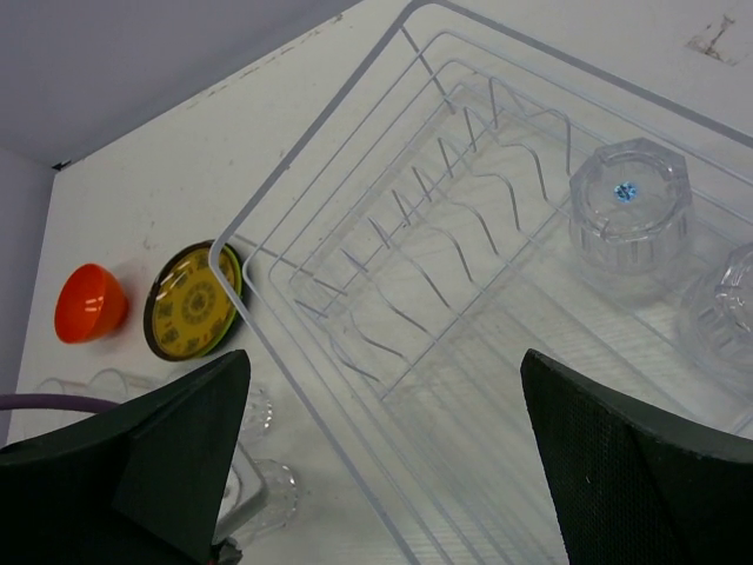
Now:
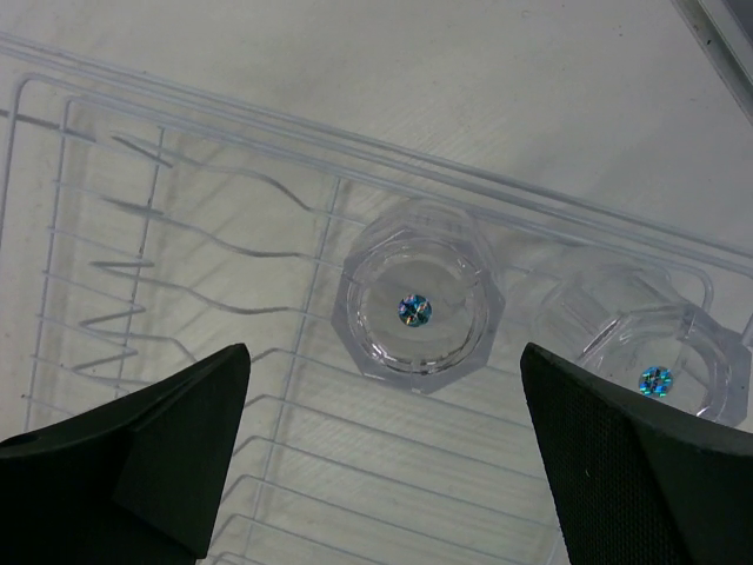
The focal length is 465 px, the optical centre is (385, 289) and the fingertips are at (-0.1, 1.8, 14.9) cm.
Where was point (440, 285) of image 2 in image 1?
[647, 178]
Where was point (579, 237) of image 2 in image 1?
out of view
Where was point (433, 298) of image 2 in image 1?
[639, 186]
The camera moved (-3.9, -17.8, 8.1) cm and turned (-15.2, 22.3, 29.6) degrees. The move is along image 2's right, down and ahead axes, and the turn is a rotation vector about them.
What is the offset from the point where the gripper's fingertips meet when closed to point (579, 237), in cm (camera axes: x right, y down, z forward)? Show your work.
Same point in image 1: out of view, so can't triangulate
Estimated depth ≈ 26.9 cm
Right of the camera = (x - centre x) · depth / focal length = (579 - 385) · 26.9 / 465 = 11.2 cm
Down from the camera = (y - centre y) · depth / focal length = (237 - 289) · 26.9 / 465 = -3.0 cm
Offset = (right, down, depth) - fingertips = (11.2, -3.0, 26.9) - (-0.1, 1.8, 14.9) = (11.3, -4.8, 12.0) cm
Would closing now pinch that exact spot? no
